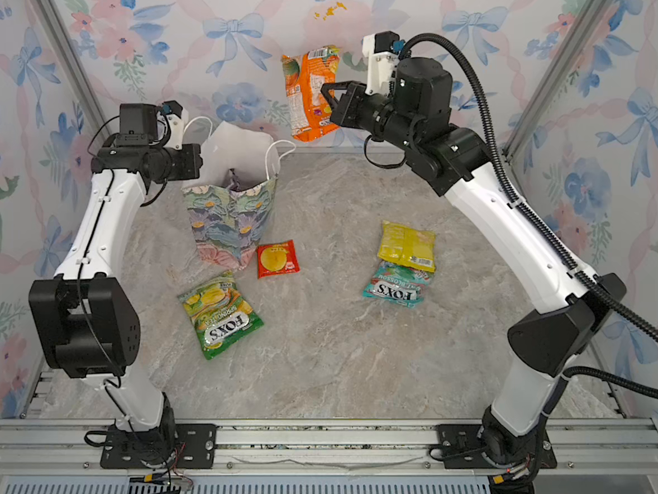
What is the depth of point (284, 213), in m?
1.097
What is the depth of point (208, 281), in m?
0.947
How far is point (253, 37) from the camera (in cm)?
100.2
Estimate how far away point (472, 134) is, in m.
0.536
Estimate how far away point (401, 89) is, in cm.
53.5
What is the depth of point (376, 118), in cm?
60.2
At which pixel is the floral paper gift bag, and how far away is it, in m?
(230, 206), 0.828 m
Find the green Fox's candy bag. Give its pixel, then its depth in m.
(222, 317), 0.882 m
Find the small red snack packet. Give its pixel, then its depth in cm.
(275, 260), 98.9 cm
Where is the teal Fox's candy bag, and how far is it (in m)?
(404, 285), 0.919 m
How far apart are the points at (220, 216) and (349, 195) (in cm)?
40.1
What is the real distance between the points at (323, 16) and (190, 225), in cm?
56.3
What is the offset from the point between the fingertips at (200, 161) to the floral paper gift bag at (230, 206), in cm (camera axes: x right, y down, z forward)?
6.8, 9.3, -4.5
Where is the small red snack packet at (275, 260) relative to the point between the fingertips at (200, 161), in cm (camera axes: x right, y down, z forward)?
15.3, 22.5, 11.6
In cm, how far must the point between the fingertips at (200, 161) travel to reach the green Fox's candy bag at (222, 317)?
33.3
